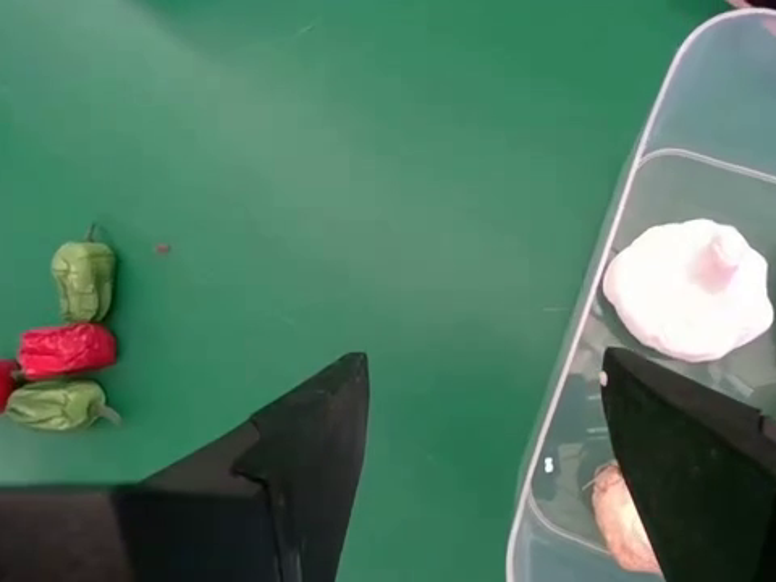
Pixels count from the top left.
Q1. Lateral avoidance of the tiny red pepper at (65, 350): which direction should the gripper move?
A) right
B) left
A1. A

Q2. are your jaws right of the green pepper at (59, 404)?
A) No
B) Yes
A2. B

